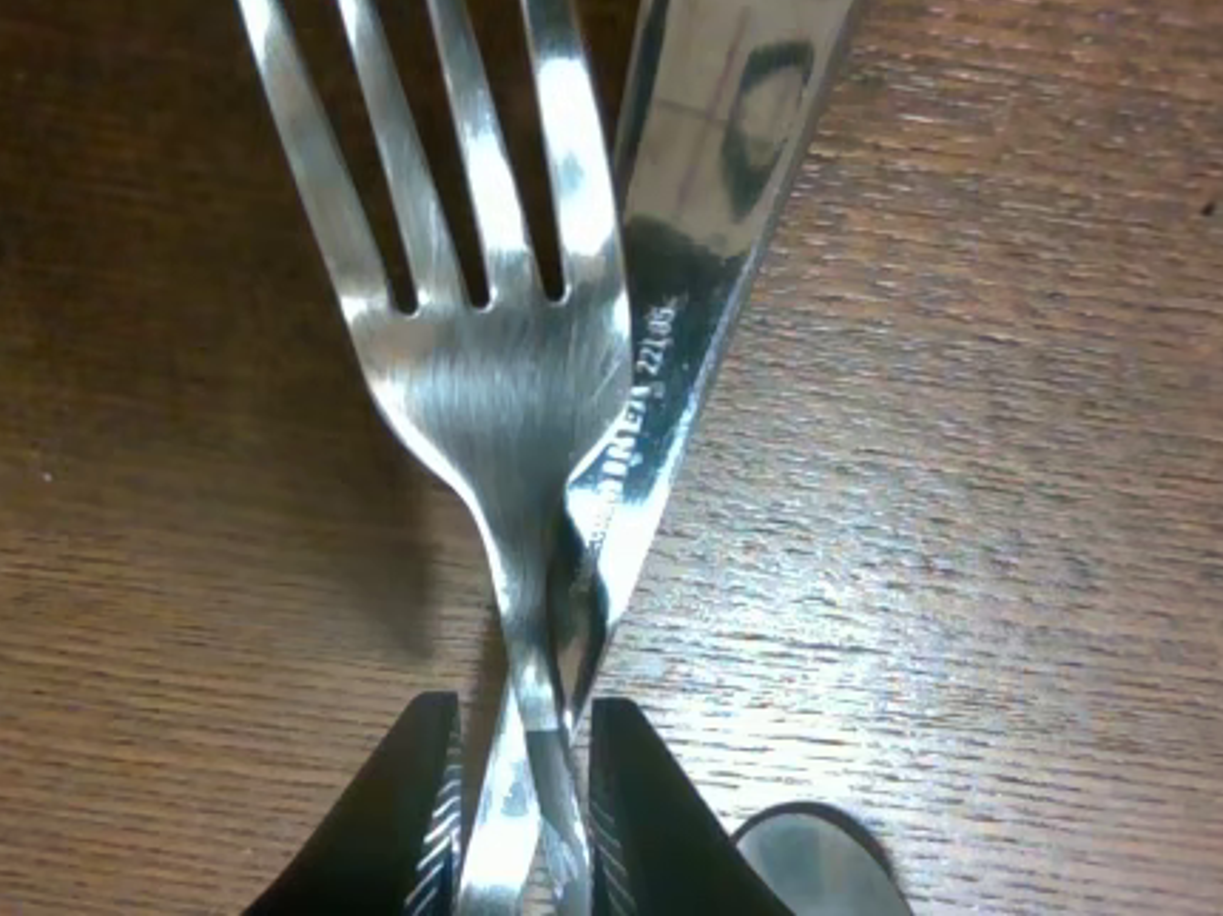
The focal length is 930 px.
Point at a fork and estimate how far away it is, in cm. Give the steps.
Pixel: (501, 376)
Opposite edges: (379, 408), (627, 334)
Size in the image = sqrt((627 - 379)^2 + (408 - 334)^2) = 259 px
Physical size: about 2.4 cm
Depth = focal length * physical size / size in the image = 930 * 2.4 / 259 = 8.6 cm
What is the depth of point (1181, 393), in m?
0.09
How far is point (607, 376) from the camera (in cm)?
8.4
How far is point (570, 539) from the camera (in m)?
0.09
